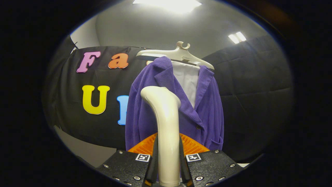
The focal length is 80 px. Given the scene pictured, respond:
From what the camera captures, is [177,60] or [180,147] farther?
[177,60]

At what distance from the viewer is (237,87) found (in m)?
0.563

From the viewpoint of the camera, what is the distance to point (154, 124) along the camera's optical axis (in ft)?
0.700

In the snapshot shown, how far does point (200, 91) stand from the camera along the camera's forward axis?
28.3 centimetres

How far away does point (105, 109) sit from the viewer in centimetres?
59.2

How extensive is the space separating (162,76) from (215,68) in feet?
2.790

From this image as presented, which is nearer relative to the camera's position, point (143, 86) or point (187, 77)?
point (143, 86)

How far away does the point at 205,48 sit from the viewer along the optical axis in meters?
1.506

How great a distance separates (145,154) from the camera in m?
0.064

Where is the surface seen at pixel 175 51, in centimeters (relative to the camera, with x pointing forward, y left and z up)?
(32.8, -3.1, 22.8)

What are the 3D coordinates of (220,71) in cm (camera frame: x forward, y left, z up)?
(73.9, -55.6, 29.9)

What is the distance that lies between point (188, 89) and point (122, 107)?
622 millimetres

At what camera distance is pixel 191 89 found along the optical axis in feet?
0.954

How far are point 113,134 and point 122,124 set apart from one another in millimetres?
144

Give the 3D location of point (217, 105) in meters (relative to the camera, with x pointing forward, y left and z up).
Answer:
(0.312, -0.203, -0.042)

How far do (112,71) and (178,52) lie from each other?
2.297ft

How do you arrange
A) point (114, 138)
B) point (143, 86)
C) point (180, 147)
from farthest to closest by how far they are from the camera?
1. point (114, 138)
2. point (143, 86)
3. point (180, 147)

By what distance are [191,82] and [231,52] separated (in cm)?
81.3

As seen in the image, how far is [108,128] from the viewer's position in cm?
55.7

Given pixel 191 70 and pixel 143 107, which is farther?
pixel 191 70

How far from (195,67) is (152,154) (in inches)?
13.87

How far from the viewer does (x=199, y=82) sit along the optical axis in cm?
29.8

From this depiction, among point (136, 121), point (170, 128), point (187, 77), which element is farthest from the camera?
point (187, 77)
